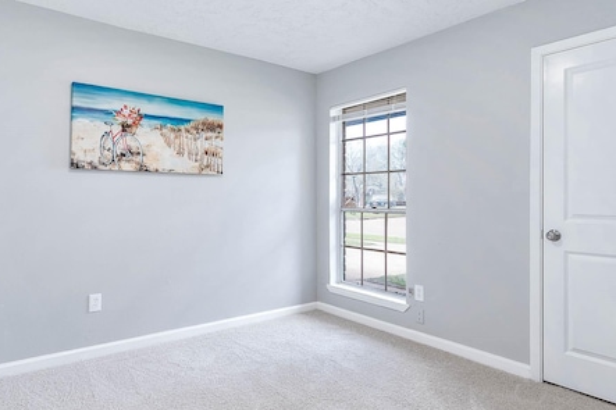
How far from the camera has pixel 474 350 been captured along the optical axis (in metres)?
3.07

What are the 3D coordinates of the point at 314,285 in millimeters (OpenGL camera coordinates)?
(55, -831, -4333)

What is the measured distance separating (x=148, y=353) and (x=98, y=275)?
26.7 inches

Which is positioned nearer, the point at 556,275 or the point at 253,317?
the point at 556,275

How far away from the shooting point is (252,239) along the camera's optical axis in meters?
3.78

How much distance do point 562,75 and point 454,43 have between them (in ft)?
2.62

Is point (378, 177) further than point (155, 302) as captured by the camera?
Yes

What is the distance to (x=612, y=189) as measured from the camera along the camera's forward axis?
2493mm

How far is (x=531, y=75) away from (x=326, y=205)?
2.08m

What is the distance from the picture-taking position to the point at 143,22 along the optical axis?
2906 mm

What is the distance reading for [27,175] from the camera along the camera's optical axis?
257cm

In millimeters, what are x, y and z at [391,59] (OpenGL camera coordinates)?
(692, 1239, -3592)

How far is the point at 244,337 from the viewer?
134 inches

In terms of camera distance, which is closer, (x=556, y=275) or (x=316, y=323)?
(x=556, y=275)

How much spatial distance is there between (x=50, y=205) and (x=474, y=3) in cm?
312

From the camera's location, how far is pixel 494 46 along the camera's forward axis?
116 inches

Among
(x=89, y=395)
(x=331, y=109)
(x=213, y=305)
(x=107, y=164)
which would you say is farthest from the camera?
(x=331, y=109)

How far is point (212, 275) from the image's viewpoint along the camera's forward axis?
3.50 metres

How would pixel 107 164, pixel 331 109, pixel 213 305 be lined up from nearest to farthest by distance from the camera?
pixel 107 164 < pixel 213 305 < pixel 331 109

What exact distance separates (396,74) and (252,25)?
1282 millimetres

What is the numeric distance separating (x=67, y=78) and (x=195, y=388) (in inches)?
87.7

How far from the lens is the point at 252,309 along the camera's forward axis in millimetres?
3786

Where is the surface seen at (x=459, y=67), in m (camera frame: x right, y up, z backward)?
(1.09, 1.01, -3.14)
